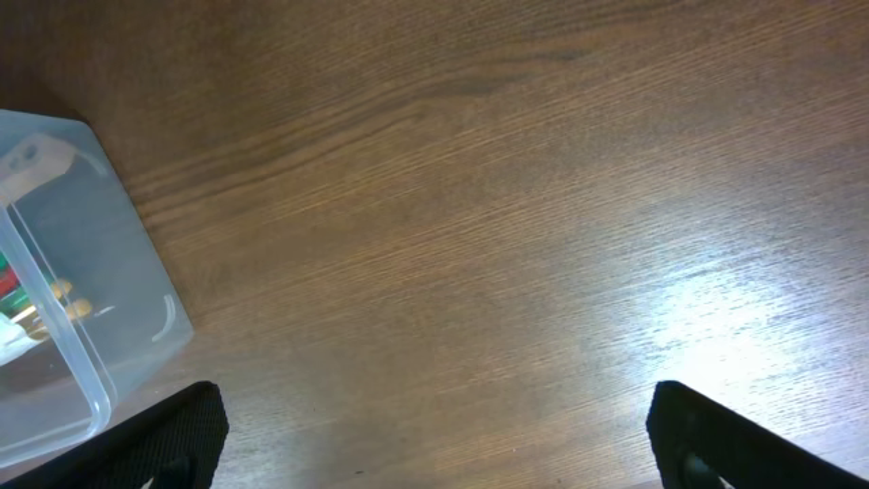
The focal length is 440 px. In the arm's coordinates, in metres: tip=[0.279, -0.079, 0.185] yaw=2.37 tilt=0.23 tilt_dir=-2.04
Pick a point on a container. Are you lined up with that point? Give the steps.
Container: at (95, 323)
Going straight down, the gripper lands at: (452, 234)
Error right in the picture ≈ -0.189 m
Error up in the picture ≈ -0.039 m
Picture right, in the arm's axes = (cos(yaw), sin(yaw)) = (cos(2.37), sin(2.37)) = (-0.717, 0.697)
Picture up, in the arm's axes = (-sin(yaw), cos(yaw)) = (-0.697, -0.717)
Move = error right × picture right + error up × picture up = -0.189 × (-0.717, 0.697) + (-0.039) × (-0.697, -0.717) = (0.163, -0.104) m
Target = tip + move = (0.279, -0.079) + (0.163, -0.104) = (0.442, -0.183) m
Length of the move = √(0.163² + (-0.104)²) = 0.193 m
Lined up (within 0.02 m)? 0.193 ≥ 0.02, so no
